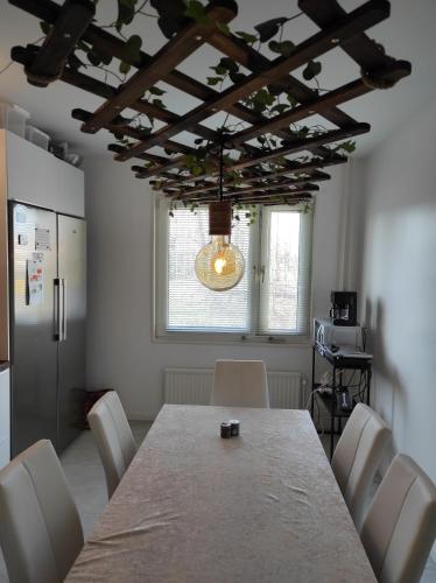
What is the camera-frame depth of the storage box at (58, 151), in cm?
346.3
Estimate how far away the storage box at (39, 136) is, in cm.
303.4
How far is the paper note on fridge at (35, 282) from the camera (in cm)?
285.0
